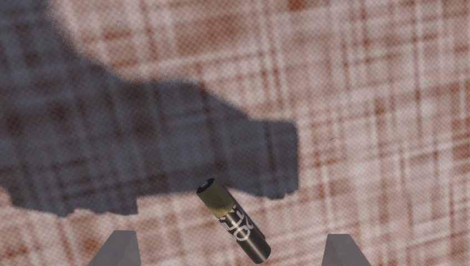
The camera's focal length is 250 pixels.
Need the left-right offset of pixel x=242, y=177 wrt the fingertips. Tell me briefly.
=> Approximately 0.005 meters right.
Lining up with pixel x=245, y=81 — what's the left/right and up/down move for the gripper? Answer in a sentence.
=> Slide 0.006 meters right and 0.051 meters up.
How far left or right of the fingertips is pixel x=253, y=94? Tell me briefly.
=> Estimate: 0.009 meters right.
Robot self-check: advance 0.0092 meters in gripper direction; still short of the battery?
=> yes
